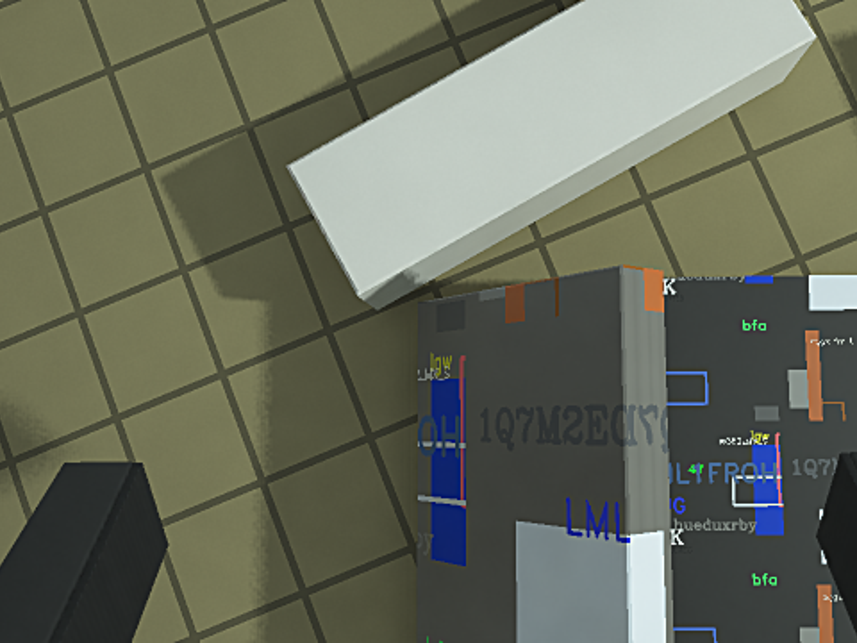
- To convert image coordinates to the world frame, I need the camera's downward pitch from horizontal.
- 81 deg
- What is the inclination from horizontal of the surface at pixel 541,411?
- 48 deg
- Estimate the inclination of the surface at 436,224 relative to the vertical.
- 90 deg
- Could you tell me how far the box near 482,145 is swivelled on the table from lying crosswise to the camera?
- 29 deg
